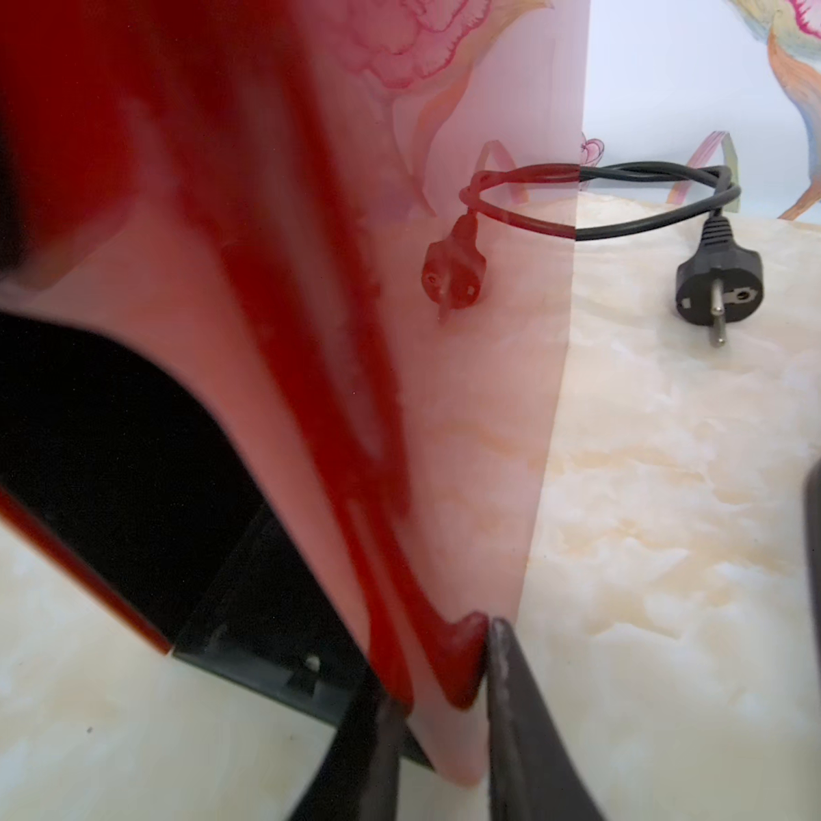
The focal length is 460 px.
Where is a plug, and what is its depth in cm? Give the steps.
Pixel: (718, 278)
Opposite edges: (691, 256), (753, 311)
Apparent size = √((753 − 691)² + (311 − 256)²) = 83 px
Actual size ≈ 4.0 cm
Distance = focal length × actual size / apparent size = 460 × 4.0 / 83 = 22.2 cm
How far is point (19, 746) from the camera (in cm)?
12.8
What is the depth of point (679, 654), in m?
0.135
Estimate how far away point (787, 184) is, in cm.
32.5
